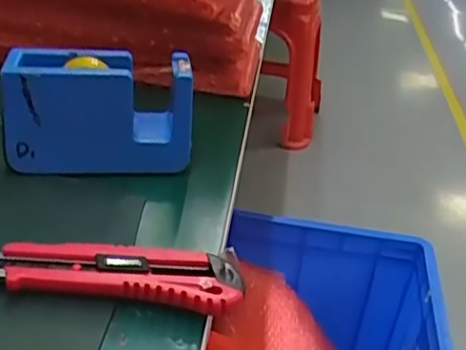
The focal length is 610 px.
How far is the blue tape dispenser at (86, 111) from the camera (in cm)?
44.0
